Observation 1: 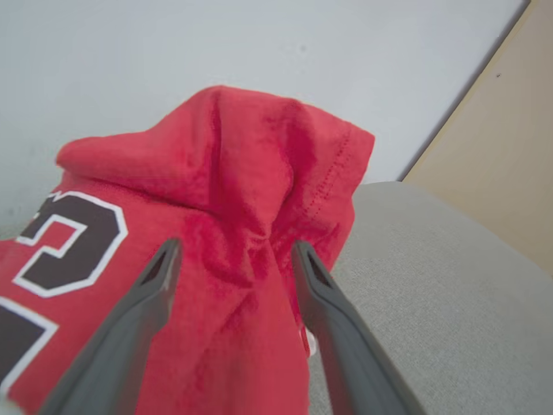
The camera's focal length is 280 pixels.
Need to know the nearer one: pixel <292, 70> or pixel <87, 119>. Pixel <87, 119>.
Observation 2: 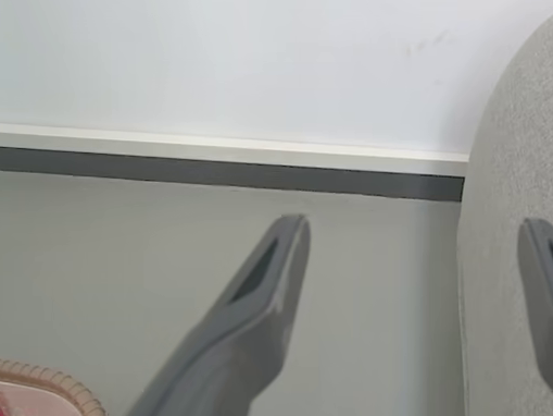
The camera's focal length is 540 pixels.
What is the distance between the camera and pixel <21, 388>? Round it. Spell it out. Thirty-seven centimetres.
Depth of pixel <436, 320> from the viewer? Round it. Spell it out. Fifty-two centimetres.
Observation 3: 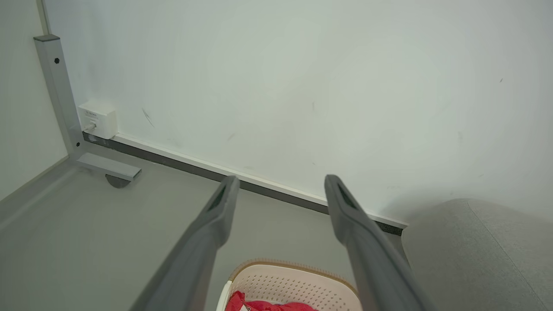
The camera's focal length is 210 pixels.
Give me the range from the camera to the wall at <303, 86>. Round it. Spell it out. Fifty-six centimetres.
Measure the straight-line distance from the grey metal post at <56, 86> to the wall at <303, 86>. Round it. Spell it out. Fifty-eight centimetres.
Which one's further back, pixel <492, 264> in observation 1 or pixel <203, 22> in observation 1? Pixel <492, 264> in observation 1.
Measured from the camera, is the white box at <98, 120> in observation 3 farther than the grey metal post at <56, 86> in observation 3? Yes.
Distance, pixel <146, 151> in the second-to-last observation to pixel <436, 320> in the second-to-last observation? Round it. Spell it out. Thirty-eight centimetres.
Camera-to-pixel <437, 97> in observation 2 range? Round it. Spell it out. Fifty-four centimetres.
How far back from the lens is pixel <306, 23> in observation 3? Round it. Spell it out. Forty-eight centimetres.
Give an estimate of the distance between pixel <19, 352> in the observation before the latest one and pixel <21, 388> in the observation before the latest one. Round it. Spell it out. Twenty centimetres.
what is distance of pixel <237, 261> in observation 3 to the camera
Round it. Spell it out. Fifty-seven centimetres.
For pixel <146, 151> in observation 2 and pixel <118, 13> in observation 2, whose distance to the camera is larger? Pixel <146, 151> in observation 2.
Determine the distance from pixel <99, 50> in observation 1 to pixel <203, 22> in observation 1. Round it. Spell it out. Twelve centimetres.
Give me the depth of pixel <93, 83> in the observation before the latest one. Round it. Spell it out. Sixty-three centimetres.
